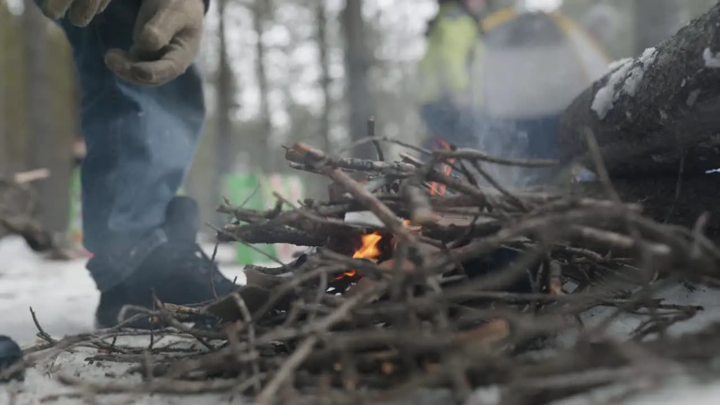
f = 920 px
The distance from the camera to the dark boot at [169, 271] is 1.6 m.
